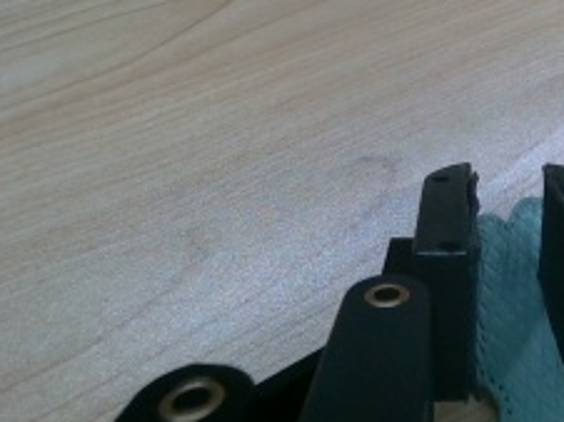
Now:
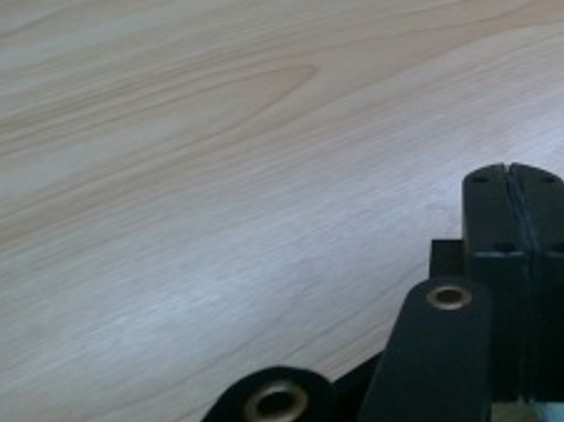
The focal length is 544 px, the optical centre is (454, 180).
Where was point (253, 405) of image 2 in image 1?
on the gripper
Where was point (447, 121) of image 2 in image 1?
[396, 52]
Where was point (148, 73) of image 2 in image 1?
[29, 5]
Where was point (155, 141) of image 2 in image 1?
[26, 83]
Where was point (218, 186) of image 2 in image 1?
[97, 136]
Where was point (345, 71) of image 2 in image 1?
out of view
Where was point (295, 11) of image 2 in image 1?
out of view
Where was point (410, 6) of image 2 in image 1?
out of view
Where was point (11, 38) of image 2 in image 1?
out of view
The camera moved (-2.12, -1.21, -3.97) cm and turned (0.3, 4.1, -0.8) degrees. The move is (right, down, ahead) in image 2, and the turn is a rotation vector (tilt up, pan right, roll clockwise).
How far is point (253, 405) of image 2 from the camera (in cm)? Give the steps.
Same point in image 1: it moves with the camera, so can't triangulate
Estimated depth ≈ 5.8 cm
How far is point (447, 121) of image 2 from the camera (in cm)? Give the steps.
Same point in image 1: (396, 52)
Lens distortion: small
Corrected for the turn = (396, 52) rotated by (-0.3, -4.1, 0.8) degrees = (358, 53)
Shift in x = 358 − 447 = -89 px
Pixels from centre = 358 − 454 = -96 px
Depth = (focal length × move right − pixels from centre × move ahead) ÷ shift = (544 × (-2.12) − (-96) × (-3.97)) ÷ (-89) = (-1153.28 − 381.12) ÷ (-89) = -1534.4 ÷ (-89) = 17.2 cm
